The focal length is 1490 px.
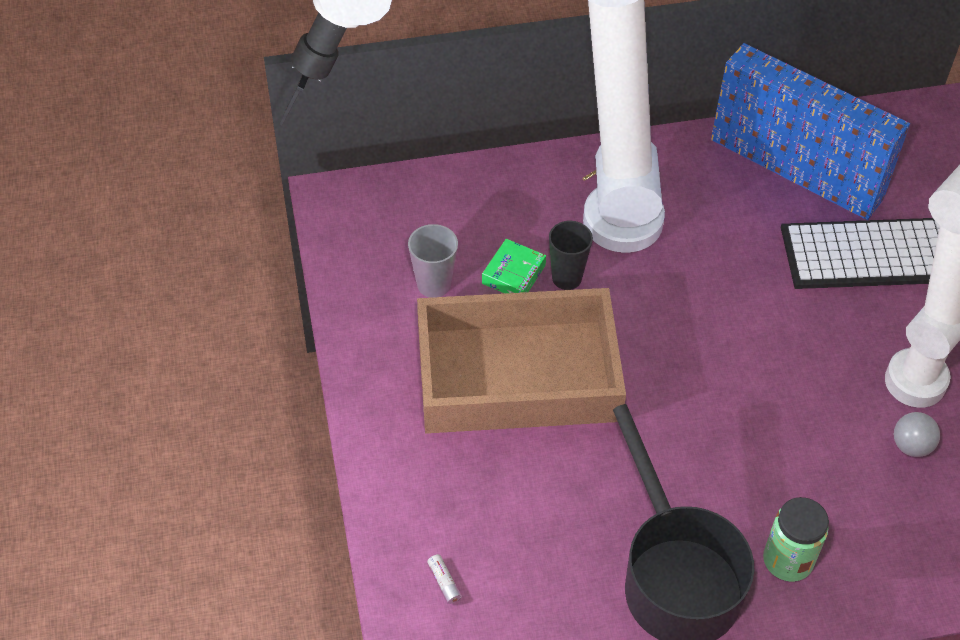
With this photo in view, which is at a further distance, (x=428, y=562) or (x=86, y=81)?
(x=86, y=81)

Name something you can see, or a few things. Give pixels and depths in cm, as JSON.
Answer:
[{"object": "keyboard", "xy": [860, 252], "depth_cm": 244.2}, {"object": "cup", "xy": [569, 253], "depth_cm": 232.2}]

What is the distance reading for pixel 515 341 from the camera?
2346 millimetres

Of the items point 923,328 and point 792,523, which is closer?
point 792,523

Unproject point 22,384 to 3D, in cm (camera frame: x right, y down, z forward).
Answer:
(-96.2, 13.6, 312.3)

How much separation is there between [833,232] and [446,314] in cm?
67.1

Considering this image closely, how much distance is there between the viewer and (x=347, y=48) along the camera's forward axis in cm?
251.9

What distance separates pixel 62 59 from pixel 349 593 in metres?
1.645

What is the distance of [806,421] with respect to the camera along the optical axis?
2.268m

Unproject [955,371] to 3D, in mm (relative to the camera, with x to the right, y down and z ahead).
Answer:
(744, 81, 2325)

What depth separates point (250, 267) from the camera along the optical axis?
10.869 ft

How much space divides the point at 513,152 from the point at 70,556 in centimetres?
117.8

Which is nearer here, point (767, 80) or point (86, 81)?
point (767, 80)

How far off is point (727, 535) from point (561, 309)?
463mm

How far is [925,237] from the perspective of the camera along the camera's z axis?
2.463m

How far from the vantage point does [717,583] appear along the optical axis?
2102 mm

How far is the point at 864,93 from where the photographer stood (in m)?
2.855

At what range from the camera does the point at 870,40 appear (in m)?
2.738
